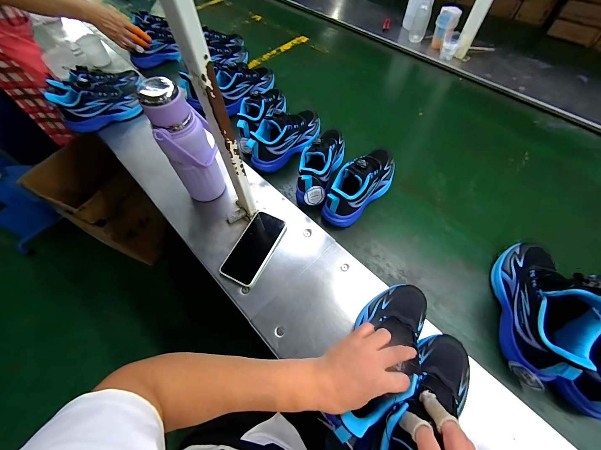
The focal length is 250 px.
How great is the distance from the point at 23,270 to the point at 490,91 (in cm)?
220.8

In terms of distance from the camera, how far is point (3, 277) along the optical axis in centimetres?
129.6

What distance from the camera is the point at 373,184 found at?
22.20 inches

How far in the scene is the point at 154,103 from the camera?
16.08 inches

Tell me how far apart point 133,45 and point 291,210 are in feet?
2.839

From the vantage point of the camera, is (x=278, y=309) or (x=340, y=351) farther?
(x=278, y=309)

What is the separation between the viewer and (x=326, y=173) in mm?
570

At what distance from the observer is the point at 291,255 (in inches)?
20.93

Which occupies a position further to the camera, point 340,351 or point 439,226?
point 439,226

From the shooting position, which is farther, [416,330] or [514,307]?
[514,307]

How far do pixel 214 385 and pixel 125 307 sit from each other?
1299 mm

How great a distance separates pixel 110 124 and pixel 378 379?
94.7 centimetres

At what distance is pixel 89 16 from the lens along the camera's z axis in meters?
0.795

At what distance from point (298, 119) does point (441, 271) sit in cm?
49.9

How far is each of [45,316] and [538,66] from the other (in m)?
2.368

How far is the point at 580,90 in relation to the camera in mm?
741

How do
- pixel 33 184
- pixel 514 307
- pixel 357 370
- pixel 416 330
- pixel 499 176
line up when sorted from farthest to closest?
1. pixel 33 184
2. pixel 499 176
3. pixel 514 307
4. pixel 416 330
5. pixel 357 370

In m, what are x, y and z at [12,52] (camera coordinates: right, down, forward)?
(-0.937, -0.561, 0.822)

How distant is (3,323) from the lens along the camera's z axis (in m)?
1.223

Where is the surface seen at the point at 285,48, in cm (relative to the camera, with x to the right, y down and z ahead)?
(-5.8, -69.0, 98.9)

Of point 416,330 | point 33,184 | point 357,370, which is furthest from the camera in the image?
point 33,184

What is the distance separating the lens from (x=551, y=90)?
2.471ft

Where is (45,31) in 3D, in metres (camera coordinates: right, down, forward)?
(-1.168, -0.889, 1.159)
